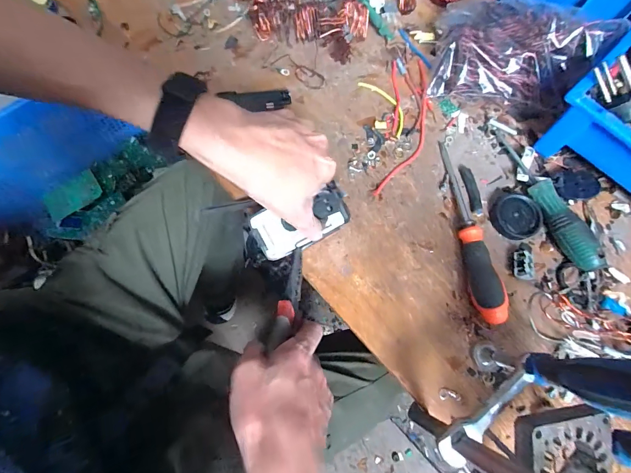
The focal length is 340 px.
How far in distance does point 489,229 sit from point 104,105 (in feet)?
1.28

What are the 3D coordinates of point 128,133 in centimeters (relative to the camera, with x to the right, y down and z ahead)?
(-55.1, -30.5, 101.5)

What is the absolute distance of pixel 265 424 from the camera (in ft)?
0.77

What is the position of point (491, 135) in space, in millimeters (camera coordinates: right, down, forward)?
(225, -129, 438)

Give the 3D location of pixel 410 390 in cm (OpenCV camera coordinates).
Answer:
(9.5, 15.4, 34.3)

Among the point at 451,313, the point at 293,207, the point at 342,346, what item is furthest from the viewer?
the point at 342,346

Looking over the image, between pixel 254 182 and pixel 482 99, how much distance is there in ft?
1.12

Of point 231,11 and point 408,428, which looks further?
point 408,428

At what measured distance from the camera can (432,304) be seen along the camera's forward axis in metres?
0.37

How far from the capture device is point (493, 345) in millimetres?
350

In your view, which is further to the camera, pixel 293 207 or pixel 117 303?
pixel 117 303

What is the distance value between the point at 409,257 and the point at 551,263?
16.2 cm

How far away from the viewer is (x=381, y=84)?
1.498ft

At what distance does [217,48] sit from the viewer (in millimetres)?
462

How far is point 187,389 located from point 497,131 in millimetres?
529

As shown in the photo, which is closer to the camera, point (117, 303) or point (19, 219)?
point (117, 303)

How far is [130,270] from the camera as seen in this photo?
51.0cm

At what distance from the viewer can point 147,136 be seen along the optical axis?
3.401 feet

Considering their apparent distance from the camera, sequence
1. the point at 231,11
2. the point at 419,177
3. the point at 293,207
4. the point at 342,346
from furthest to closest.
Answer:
1. the point at 342,346
2. the point at 231,11
3. the point at 419,177
4. the point at 293,207

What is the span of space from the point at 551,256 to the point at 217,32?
19.98 inches

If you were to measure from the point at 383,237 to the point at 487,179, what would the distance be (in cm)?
15.5

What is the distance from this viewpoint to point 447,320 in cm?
36.4

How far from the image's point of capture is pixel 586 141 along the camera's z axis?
381 millimetres
